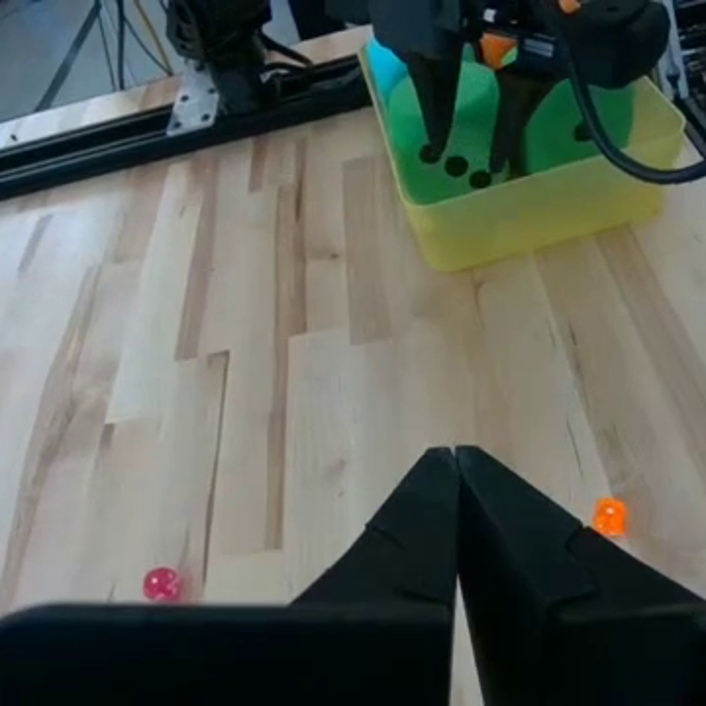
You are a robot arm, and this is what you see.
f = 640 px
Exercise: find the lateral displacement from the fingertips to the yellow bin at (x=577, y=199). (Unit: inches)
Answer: Probably 4.2 in to the right.
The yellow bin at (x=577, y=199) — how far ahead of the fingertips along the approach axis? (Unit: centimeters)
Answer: About 32.9 cm.
